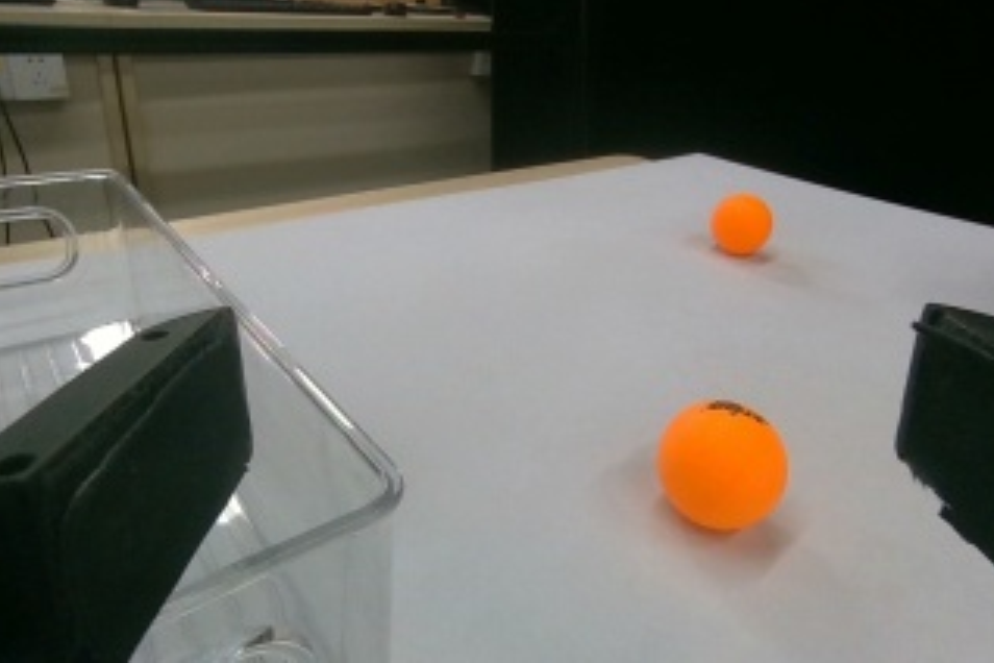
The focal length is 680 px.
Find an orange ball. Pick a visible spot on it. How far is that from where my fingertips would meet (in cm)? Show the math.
Where the fingertips would meet: pixel (561, 332), depth ~ 11.4 cm
Orange ball: pixel (720, 445), depth ~ 20.4 cm
Forward = object depth - fingertip depth = 20.4 - 11.4 = 9.0 cm
Right of the fingertips ~ 5.6 cm
Down from the fingertips ~ 4.0 cm
Total distance = sqrt(forward**2 + right**2 + down**2) = sqrt(9.0**2 + 5.6**2 + 4.0**2) = 11.3 cm
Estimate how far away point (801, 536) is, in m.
0.22
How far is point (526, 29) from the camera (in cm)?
147.0
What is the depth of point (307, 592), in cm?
11.1
